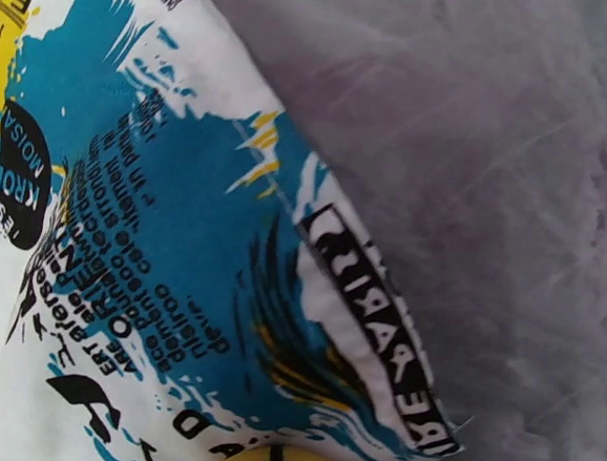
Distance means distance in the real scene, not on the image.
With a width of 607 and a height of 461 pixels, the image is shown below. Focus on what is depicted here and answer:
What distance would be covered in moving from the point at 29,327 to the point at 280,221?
2.62 inches

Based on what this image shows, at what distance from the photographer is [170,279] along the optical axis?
0.084 metres

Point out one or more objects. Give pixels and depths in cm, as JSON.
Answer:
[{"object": "fabric", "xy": [137, 236], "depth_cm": 8.5}]

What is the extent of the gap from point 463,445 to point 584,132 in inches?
2.79

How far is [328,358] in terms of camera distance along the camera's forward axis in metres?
0.081

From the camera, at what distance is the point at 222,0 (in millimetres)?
94

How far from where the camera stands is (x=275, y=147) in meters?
0.082

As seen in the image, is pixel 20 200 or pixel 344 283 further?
pixel 20 200

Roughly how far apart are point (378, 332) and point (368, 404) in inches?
0.59

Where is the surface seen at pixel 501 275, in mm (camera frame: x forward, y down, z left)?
(81, 9, -39)

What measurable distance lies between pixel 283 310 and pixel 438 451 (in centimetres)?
4.4

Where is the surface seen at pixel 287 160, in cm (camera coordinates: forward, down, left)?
(8.2, -1.3, 0.3)

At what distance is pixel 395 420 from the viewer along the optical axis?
0.080 meters

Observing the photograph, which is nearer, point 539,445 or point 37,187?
point 539,445

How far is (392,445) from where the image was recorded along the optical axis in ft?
0.264

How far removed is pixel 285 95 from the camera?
91 millimetres

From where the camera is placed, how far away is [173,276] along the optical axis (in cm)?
8.4
